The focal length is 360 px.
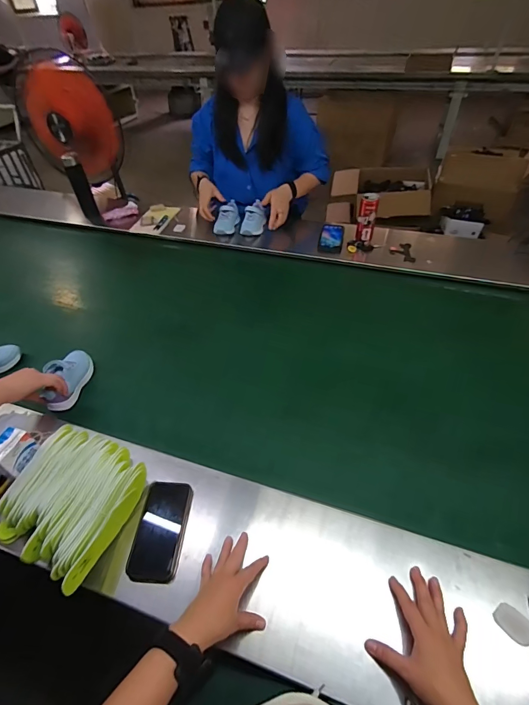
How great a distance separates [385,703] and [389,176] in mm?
2648

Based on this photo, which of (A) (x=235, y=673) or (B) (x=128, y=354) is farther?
(B) (x=128, y=354)

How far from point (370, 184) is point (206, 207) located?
1610mm

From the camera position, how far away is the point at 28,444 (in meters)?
0.638

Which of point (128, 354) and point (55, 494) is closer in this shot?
point (55, 494)

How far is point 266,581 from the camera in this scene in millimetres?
554

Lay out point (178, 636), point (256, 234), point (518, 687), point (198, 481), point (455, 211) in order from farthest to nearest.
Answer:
point (455, 211) > point (256, 234) > point (198, 481) > point (518, 687) > point (178, 636)

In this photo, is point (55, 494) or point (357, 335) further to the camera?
point (357, 335)

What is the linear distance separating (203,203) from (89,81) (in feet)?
2.929

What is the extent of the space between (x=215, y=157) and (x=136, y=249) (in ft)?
1.535

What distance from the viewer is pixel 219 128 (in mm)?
1298

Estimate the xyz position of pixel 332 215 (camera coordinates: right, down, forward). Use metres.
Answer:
(0.486, -0.978, 2.594)

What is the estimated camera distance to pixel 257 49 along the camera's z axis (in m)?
1.105

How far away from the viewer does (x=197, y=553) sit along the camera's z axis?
22.67 inches

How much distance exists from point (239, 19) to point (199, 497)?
50.86 inches

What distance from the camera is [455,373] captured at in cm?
76.8

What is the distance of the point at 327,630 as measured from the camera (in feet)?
1.659

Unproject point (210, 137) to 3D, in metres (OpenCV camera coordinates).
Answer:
(-0.204, -0.810, 1.362)

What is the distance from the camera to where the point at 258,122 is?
125.6 cm

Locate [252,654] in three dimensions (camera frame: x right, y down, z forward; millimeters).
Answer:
(-17, 423, 494)

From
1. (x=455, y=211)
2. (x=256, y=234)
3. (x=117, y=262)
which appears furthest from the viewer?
(x=455, y=211)

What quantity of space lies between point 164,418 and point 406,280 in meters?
0.854

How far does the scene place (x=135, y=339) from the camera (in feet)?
3.562
